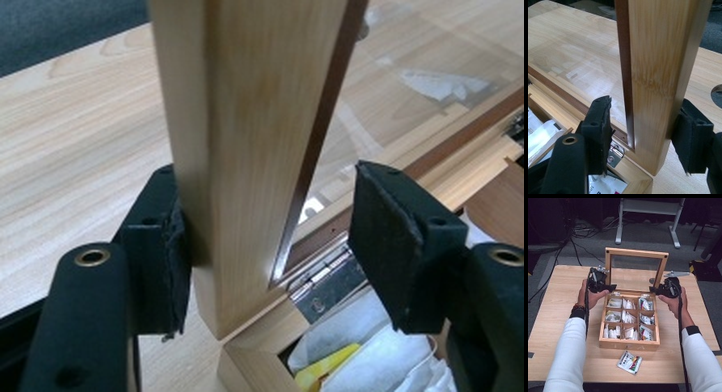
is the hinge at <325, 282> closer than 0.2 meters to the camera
Yes
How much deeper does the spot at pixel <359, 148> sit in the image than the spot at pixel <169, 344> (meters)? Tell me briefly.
Around 0.083 meters, I think.
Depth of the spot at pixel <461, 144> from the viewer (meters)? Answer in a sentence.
It's roughly 0.169 meters from the lens.
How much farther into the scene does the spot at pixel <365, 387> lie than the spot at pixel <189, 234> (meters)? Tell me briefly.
About 0.064 meters.
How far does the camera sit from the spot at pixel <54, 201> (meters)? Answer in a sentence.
I'd estimate 0.219 meters.
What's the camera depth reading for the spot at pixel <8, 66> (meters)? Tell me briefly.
1.153 meters from the camera.
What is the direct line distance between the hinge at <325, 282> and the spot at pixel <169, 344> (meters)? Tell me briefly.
Roughly 0.095 meters.
